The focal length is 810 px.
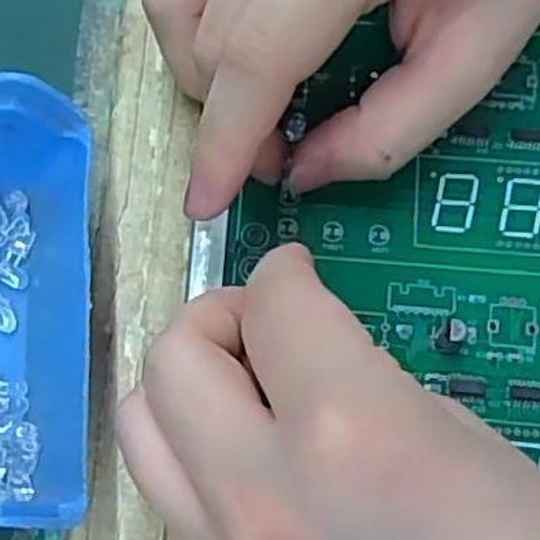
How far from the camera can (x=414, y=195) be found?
0.247 meters

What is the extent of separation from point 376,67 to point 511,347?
0.085 meters

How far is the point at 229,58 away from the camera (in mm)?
187

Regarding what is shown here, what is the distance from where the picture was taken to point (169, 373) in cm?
16.0

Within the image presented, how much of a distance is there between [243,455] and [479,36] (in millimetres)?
127

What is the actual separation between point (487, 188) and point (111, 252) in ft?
0.365

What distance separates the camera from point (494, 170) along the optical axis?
0.253 meters

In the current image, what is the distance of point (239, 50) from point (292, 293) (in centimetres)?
6.0

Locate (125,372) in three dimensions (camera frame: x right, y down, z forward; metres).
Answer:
(-0.039, 0.027, 0.211)

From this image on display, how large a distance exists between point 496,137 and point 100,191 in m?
0.117

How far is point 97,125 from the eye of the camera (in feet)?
0.768

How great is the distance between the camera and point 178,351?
0.534 ft

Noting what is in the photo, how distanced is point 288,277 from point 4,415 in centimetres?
8.6

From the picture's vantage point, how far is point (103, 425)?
20.4cm

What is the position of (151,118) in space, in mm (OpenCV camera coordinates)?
(-35, -43, 239)

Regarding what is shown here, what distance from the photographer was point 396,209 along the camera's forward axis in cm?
24.6

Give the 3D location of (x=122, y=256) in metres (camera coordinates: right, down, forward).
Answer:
(-0.041, -0.003, 0.223)

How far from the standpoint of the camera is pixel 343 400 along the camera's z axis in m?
0.133
